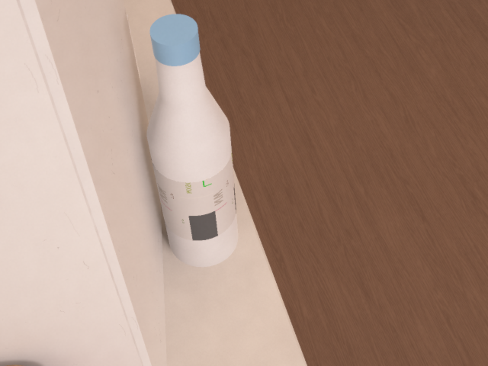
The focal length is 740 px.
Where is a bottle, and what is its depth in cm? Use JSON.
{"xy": [191, 149], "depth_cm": 51.2}
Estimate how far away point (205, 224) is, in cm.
57.7
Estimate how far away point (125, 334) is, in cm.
42.8
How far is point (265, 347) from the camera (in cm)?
57.8
